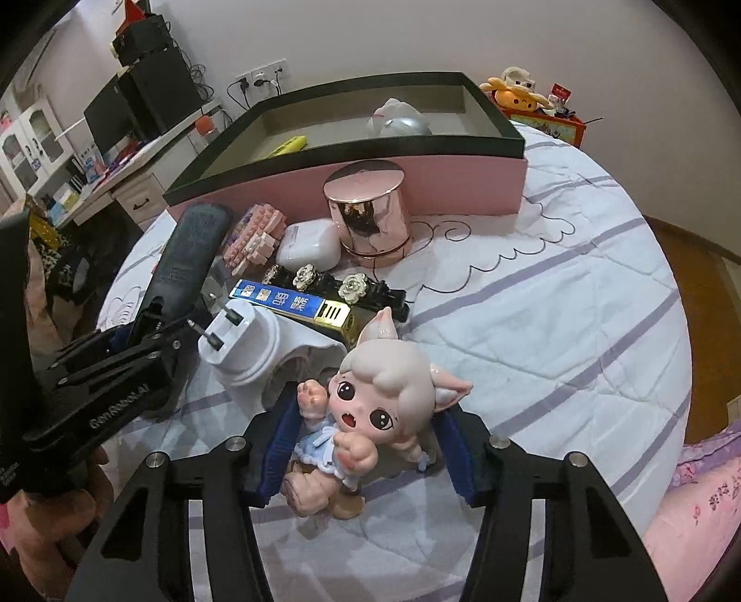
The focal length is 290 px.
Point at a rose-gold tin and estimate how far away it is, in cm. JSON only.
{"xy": [364, 193], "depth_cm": 13.7}
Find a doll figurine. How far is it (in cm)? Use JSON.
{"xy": [384, 393], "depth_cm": 8.8}
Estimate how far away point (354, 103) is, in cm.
29.6
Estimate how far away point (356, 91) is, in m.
0.284
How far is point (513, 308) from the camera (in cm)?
13.7
